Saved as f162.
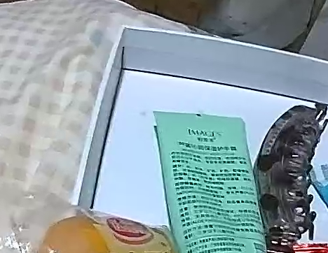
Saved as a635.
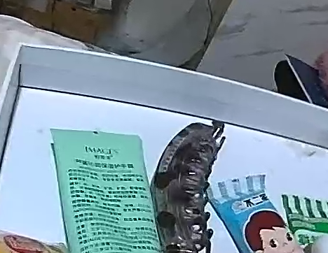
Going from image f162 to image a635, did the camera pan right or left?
right
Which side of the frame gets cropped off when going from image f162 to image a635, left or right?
left
